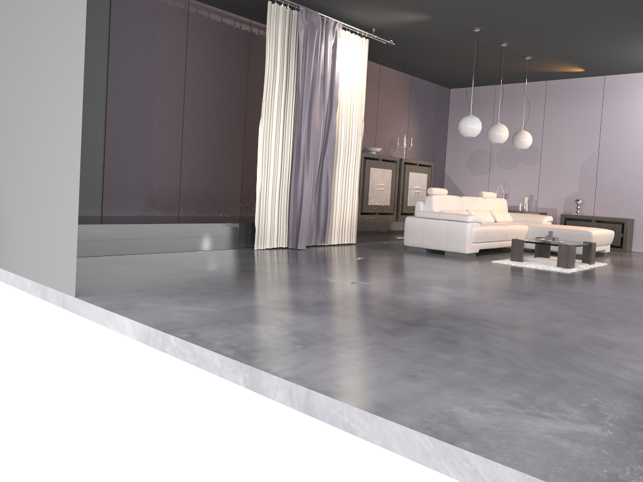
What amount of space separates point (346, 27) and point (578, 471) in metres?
6.57

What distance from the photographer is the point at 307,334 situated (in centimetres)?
286

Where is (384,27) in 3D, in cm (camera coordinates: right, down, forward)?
(86, -254, 759)

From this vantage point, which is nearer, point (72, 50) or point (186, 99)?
point (72, 50)

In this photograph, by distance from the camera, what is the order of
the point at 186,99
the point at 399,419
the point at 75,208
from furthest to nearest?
1. the point at 186,99
2. the point at 75,208
3. the point at 399,419

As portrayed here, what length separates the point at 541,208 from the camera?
1039 centimetres

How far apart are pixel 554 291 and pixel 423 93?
6919 millimetres

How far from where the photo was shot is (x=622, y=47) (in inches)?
310

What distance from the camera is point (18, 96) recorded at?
4027mm

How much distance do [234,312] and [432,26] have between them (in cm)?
557

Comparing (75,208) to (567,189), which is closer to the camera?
(75,208)

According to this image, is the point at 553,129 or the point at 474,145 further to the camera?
the point at 474,145

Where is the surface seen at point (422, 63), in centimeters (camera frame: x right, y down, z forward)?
(173, -258, 952)

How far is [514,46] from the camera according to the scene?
8142 millimetres

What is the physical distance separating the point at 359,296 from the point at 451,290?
0.89m

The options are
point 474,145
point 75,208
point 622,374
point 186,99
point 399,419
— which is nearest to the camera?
point 399,419

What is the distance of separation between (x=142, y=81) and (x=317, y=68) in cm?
206

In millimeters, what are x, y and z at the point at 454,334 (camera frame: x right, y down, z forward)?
(729, 660, 3040)

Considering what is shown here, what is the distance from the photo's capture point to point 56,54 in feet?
11.8

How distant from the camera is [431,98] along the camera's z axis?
11.1 m

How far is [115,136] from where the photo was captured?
628 centimetres

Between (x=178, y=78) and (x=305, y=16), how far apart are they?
1734 mm

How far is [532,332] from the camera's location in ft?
10.4
